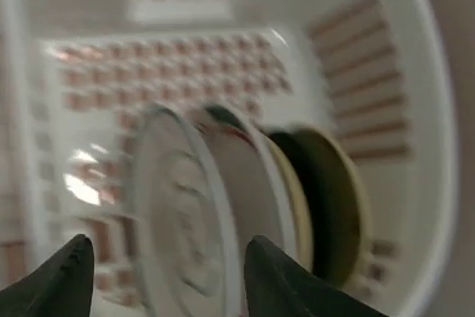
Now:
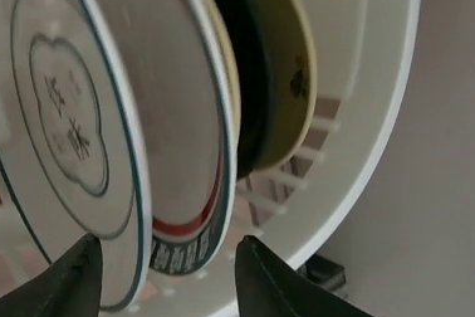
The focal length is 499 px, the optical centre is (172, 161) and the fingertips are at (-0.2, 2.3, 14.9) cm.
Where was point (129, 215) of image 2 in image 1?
[219, 306]
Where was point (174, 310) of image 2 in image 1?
out of view
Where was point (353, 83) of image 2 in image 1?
[405, 233]
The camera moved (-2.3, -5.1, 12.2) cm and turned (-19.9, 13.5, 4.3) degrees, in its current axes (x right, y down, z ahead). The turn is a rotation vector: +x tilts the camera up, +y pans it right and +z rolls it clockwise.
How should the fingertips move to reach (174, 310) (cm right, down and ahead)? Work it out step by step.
Same point in image 1: out of view, so can't triangulate
Estimated depth ~ 25.7 cm
Right of the camera = (x - centre x) * depth / focal length = (174 - 172) * 25.7 / 499 = 0.1 cm
Down from the camera = (y - centre y) * depth / focal length = (310 - 161) * 25.7 / 499 = 7.7 cm
From the fingertips = (right, down, depth) - fingertips = (0.1, 7.7, 25.7) - (-0.2, 2.3, 14.9) = (0.3, 5.4, 10.8) cm
Between the fingers? no
